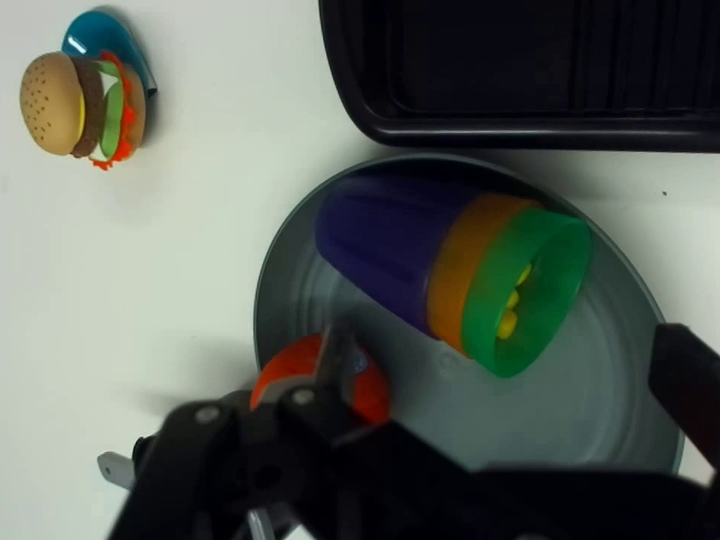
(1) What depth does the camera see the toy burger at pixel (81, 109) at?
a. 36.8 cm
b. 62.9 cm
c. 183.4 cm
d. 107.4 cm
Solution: a
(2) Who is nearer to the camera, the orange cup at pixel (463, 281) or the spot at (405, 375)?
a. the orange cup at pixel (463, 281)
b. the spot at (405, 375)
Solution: a
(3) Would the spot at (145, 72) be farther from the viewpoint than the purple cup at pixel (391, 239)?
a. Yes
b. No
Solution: a
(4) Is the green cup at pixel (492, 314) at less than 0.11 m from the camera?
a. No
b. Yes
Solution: a
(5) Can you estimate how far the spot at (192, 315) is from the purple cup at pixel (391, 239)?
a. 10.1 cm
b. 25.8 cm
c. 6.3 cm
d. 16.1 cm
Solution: b
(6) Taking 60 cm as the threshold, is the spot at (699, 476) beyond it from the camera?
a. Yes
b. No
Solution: b
